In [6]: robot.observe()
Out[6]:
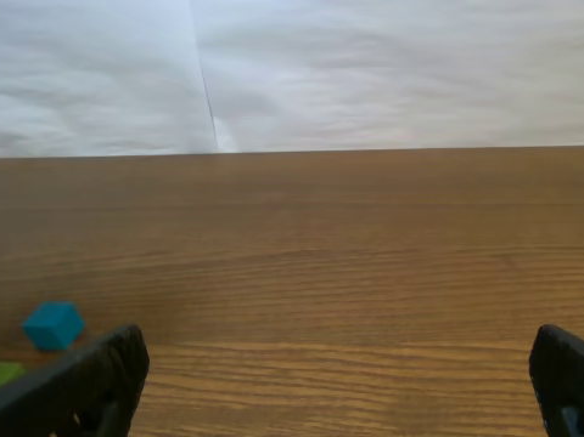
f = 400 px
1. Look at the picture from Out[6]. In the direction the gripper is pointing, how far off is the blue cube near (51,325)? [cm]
15.6 cm
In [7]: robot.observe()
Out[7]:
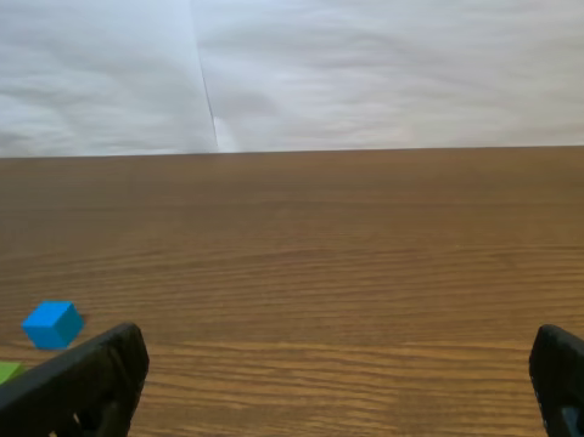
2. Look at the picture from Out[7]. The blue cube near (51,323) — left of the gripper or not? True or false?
true
